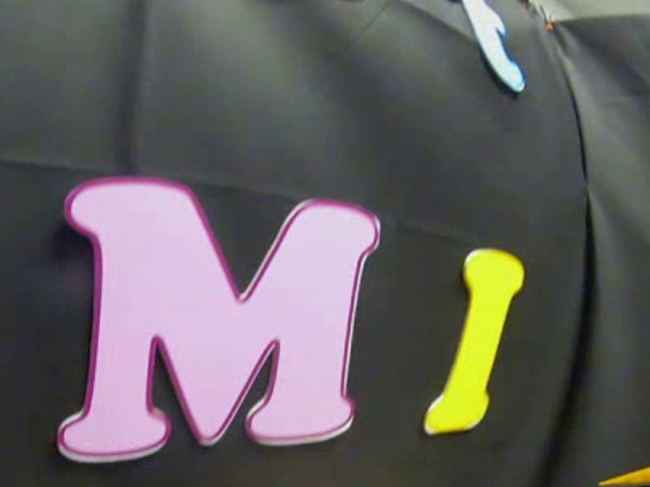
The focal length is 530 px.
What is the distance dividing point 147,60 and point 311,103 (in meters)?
0.145

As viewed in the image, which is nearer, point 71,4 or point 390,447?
point 71,4

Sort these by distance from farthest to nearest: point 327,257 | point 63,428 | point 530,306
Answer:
point 530,306
point 327,257
point 63,428

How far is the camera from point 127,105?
0.343 m

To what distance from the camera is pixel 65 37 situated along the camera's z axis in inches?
12.70

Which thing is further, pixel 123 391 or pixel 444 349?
pixel 444 349

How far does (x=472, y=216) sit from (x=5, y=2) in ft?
1.619

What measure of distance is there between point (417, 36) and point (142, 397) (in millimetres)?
521

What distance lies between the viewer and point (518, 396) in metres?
0.632

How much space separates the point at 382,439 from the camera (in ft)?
1.567

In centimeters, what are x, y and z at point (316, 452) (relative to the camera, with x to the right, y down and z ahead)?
(0.1, 20.8, 42.9)

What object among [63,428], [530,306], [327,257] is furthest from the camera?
[530,306]

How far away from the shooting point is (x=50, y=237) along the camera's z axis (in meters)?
0.307

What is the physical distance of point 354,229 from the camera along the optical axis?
45.8 centimetres

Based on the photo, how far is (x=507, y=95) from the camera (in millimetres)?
648

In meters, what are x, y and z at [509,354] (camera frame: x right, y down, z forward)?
(0.241, 0.137, 0.614)

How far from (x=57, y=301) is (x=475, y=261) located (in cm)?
43.9

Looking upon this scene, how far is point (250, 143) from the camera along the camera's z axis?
402mm

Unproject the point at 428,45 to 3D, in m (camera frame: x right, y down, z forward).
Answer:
(0.142, -0.262, 0.561)

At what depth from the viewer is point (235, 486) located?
1.251 ft

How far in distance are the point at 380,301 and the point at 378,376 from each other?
79 mm

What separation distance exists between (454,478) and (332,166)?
42.3 centimetres
